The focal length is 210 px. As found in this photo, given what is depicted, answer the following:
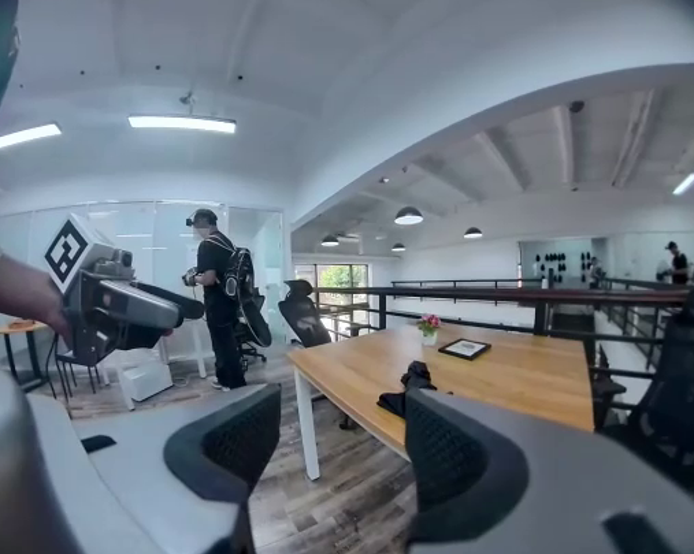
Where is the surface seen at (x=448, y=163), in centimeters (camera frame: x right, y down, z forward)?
(219.7, -249.0, 397.9)

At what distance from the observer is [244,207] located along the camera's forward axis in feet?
10.13

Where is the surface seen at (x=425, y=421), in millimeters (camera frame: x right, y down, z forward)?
(31, 57, 68)

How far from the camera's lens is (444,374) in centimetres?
60.0

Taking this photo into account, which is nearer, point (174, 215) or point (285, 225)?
point (174, 215)

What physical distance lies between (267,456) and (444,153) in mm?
4864

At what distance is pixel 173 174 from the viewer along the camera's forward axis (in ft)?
7.89

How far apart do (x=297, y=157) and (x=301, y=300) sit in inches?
114.45

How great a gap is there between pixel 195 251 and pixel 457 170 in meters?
5.47

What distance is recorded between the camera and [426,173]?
426.2cm

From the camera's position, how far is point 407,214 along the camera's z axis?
3.47 meters

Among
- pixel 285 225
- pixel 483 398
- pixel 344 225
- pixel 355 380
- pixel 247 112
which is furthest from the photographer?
pixel 344 225

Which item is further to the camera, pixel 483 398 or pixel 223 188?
pixel 223 188

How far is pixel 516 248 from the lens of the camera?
4816 mm

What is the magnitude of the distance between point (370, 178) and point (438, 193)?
4088 mm

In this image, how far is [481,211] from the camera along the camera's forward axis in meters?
5.43

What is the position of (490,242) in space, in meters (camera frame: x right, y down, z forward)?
(4.219, -1.046, 5.389)

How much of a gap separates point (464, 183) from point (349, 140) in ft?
13.11

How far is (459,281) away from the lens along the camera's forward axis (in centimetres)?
613.0

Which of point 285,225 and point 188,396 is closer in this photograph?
point 188,396

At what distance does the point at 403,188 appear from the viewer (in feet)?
16.58

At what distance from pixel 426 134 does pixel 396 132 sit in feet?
1.16

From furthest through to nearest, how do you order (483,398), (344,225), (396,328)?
(344,225)
(396,328)
(483,398)
